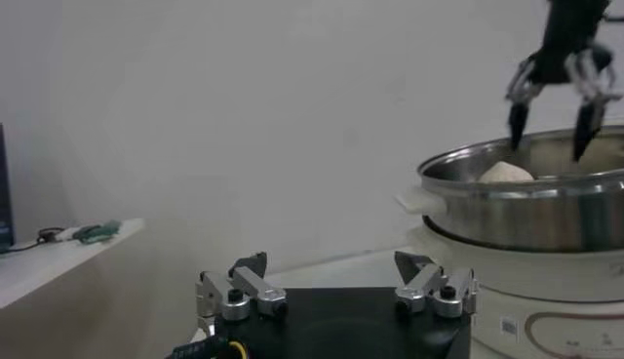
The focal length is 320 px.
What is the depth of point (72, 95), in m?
0.700
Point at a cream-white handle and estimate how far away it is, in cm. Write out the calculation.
Position in the image: (423, 203)
Opposite edges: (397, 200), (445, 200)
Size in the image = 445 - 397 = 48 px
Physical size: about 6.2 cm
Depth = focal length * physical size / size in the image = 320 * 6.2 / 48 = 41.3 cm
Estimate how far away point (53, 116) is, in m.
0.710
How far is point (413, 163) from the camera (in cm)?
71.9
